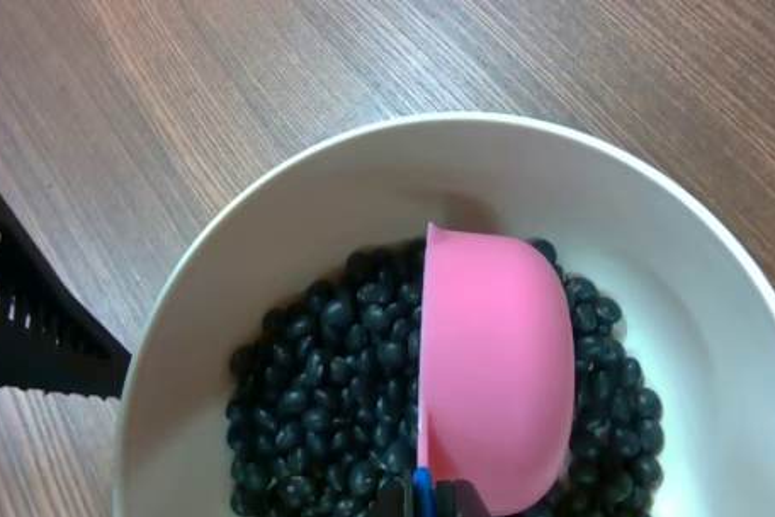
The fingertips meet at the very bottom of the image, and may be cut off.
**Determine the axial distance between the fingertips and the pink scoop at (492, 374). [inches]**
1.3 inches more.

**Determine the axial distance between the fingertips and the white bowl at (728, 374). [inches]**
1.9 inches more.

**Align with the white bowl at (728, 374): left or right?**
My answer: right.

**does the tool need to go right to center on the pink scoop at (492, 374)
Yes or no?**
yes

